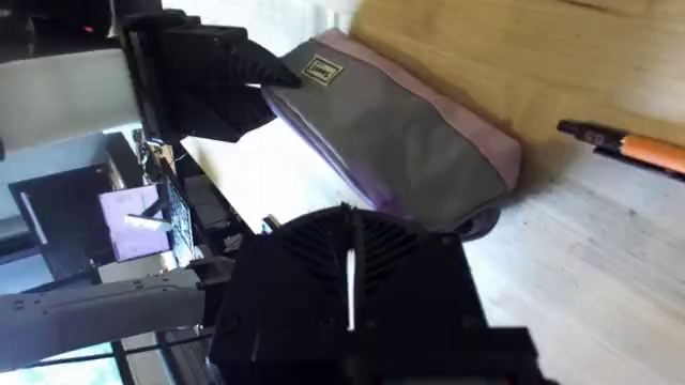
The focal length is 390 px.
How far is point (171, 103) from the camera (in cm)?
32.2
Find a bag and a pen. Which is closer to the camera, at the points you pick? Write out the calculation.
Bag: at (424, 158), depth ≈ 24.6 cm
Pen: at (638, 150), depth ≈ 20.0 cm
Depths: 20.0 < 24.6
Answer: pen
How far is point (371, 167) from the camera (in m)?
0.241
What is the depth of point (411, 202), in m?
0.233
